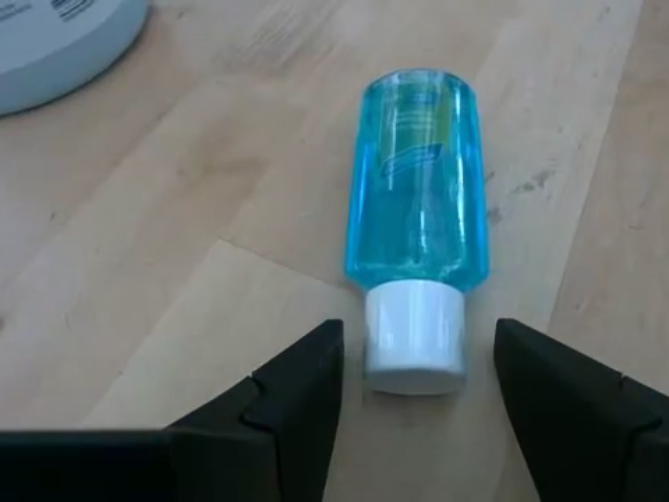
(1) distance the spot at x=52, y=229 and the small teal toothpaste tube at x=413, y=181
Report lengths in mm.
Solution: Close to 109 mm.
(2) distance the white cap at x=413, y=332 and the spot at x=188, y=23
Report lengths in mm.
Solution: Close to 163 mm.
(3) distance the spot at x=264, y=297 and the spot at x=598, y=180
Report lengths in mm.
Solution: Close to 103 mm.
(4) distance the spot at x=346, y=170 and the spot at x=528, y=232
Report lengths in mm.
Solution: Close to 57 mm.
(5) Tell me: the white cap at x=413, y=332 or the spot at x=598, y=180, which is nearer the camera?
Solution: Pretty sure it's the white cap at x=413, y=332.
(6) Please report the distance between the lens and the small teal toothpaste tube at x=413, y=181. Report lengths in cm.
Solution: Somewhere near 10.6 cm.
